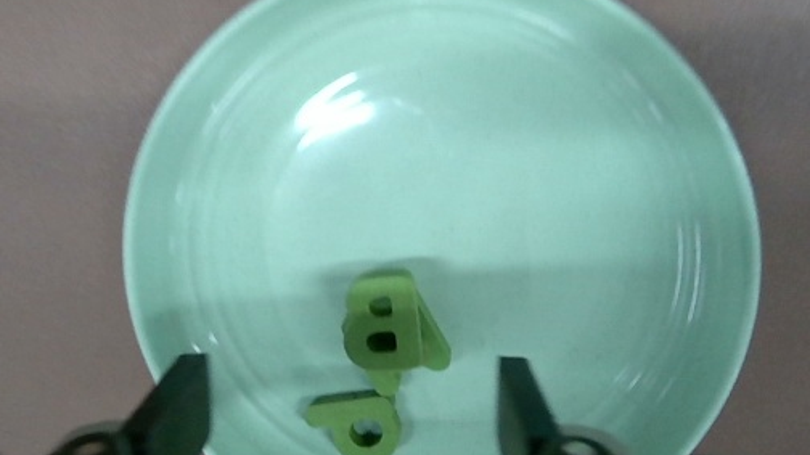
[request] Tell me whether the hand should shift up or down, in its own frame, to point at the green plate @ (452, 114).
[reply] Up.
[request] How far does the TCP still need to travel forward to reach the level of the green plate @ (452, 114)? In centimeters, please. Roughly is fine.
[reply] 5 cm.
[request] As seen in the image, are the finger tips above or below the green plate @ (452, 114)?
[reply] Below.
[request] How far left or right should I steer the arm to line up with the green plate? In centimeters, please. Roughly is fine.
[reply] Right: 3 cm.
